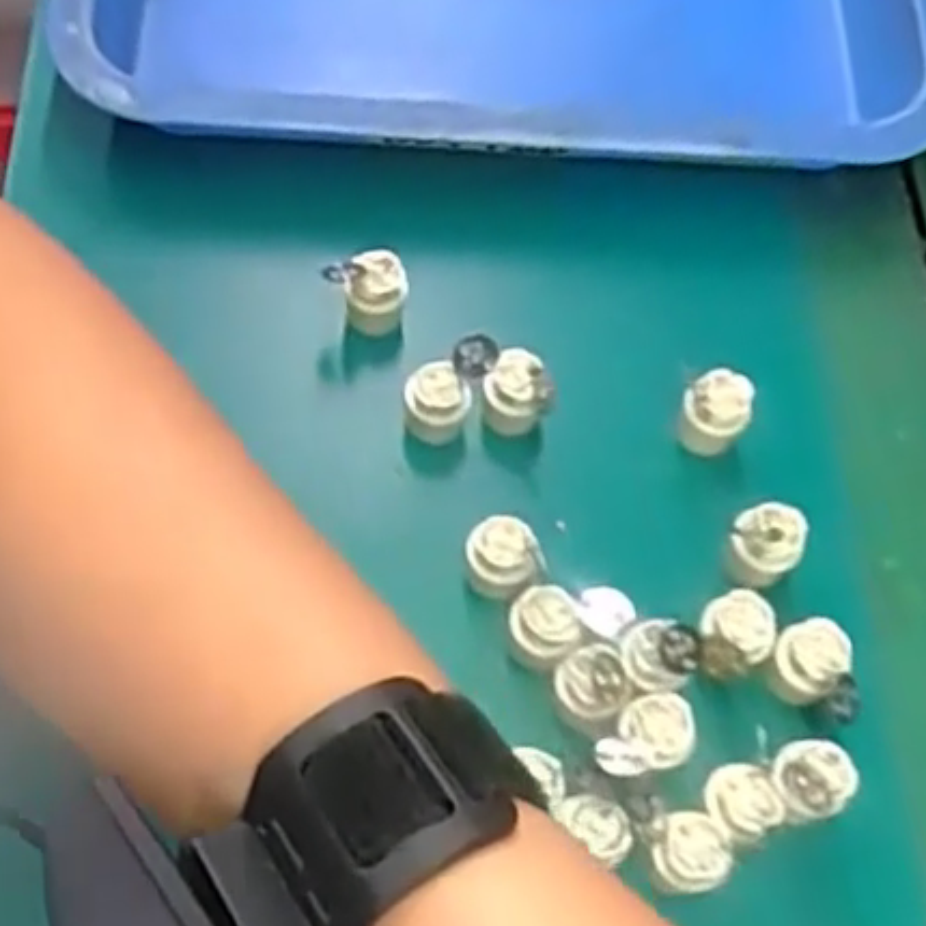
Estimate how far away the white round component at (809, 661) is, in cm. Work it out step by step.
Edge pixels: (811, 616), (811, 705)
True size: about 2.7 cm
Apparent size = 705 - 616 = 89 px
Focal length: about 1250 px
Depth = focal length * true size / apparent size = 1250 * 2.7 / 89 = 37.9 cm
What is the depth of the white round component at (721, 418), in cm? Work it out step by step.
Edge pixels: (716, 367), (716, 457)
True size: about 3.0 cm
Apparent size = 457 - 367 = 90 px
Depth = focal length * true size / apparent size = 1250 * 3.0 / 90 = 41.7 cm
